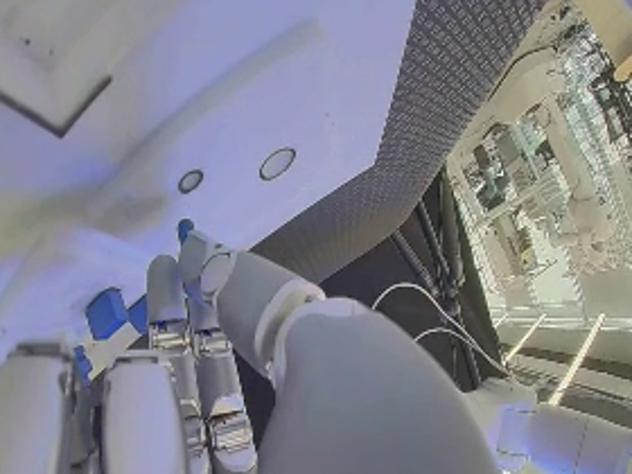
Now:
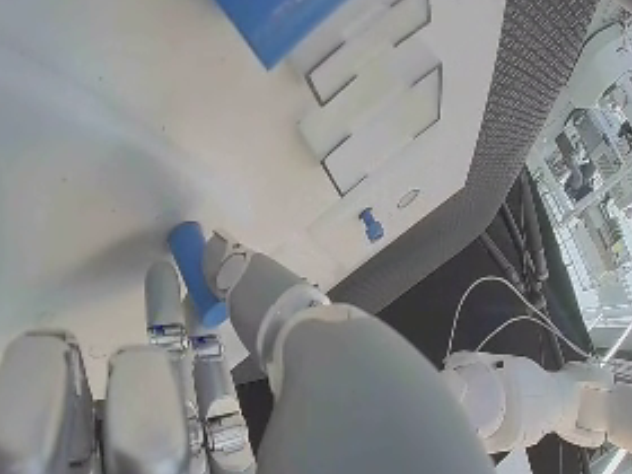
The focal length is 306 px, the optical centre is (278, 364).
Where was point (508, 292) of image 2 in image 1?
[424, 299]
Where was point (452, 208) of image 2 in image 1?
[358, 198]
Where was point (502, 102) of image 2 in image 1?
[439, 39]
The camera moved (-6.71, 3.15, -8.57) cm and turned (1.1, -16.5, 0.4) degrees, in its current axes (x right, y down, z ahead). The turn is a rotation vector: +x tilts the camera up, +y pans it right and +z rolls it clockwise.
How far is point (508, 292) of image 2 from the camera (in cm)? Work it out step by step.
Match in image 1: (424, 299)
Lens distortion: too large to triangulate
Estimated depth ≈ 65.9 cm
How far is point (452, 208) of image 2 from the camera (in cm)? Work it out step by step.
Match in image 1: (358, 198)
Lens distortion: too large to triangulate
Estimated depth ≈ 34.0 cm
